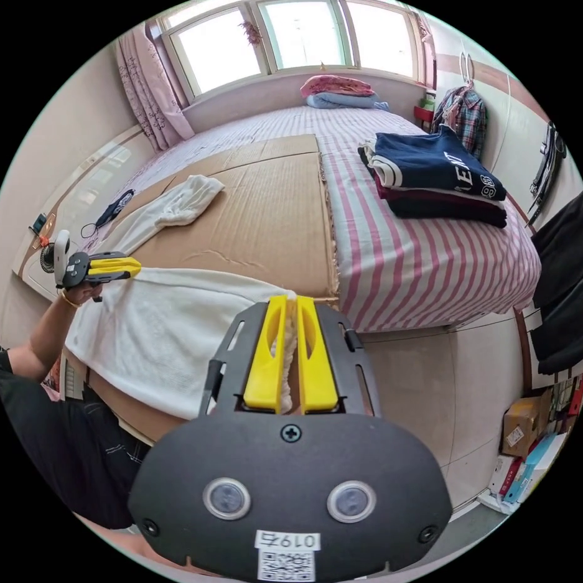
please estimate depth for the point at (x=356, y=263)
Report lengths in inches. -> Its depth is about 11.2in.
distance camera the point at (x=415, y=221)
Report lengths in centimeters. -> Its depth is about 29.8cm.
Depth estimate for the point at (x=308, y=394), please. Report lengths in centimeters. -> I'd estimate 5.9cm.
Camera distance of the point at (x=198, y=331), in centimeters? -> Its depth is about 24.8cm.
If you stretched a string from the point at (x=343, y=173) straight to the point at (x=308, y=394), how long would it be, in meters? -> Approximately 0.537m.
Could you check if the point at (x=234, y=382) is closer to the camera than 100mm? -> Yes
